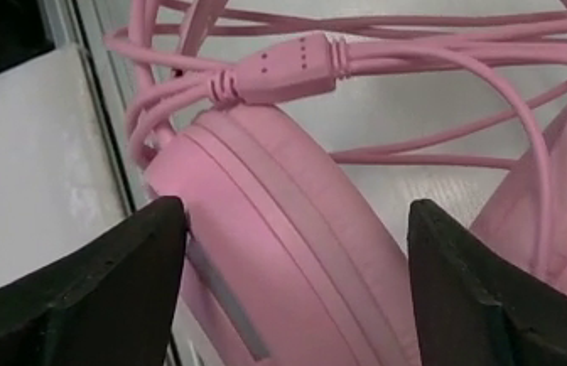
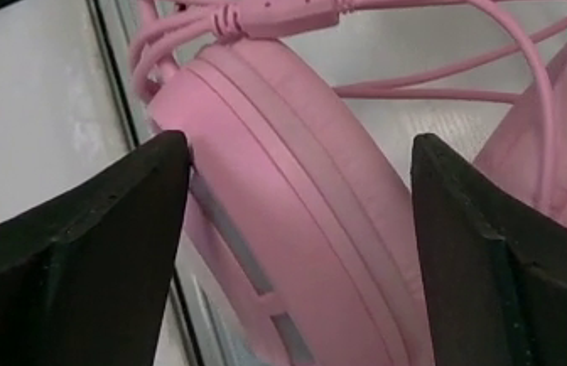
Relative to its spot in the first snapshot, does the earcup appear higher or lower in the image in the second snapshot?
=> Higher.
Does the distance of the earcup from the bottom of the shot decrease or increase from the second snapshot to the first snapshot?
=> Decrease.
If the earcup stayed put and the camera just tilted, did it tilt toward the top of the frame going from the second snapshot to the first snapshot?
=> Yes.
